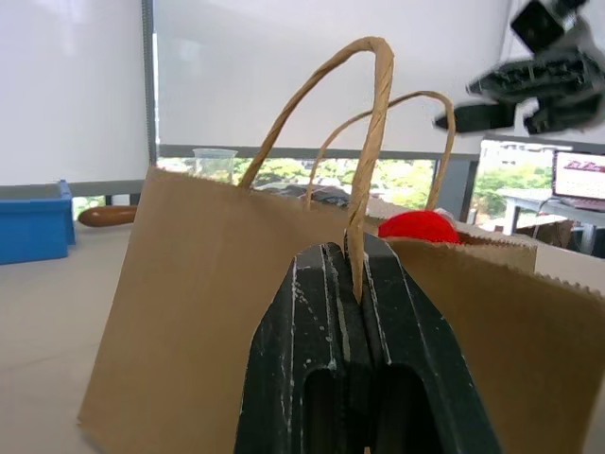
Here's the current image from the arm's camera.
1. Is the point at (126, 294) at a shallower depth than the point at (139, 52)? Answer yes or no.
Yes.
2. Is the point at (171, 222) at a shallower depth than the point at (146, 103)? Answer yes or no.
Yes.
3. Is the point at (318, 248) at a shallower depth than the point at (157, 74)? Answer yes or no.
Yes.
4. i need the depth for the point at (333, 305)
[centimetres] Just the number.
6.5
